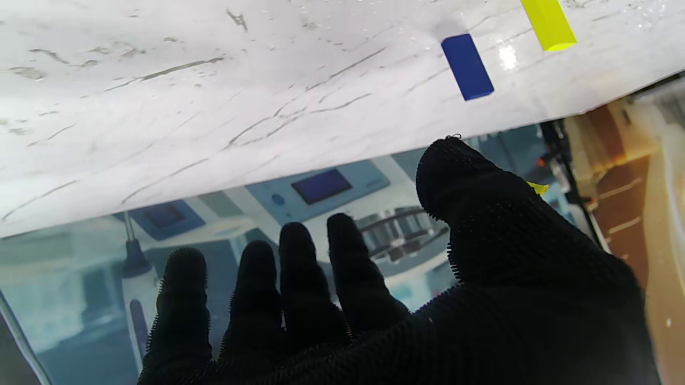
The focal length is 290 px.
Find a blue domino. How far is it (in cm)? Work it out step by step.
Pixel: (460, 49)
Edges: (454, 36), (480, 96)
Apparent size = sqrt((480 - 454)**2 + (96 - 36)**2) = 65 px
Actual size ~ 4.2 cm
Distance from the camera = focal length * actual size / apparent size = 290 * 4.2 / 65 = 18.7 cm
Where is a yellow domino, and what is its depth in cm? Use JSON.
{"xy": [555, 36], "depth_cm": 14.5}
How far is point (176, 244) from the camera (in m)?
0.511
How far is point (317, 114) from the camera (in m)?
0.245
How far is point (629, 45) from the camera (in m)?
0.304
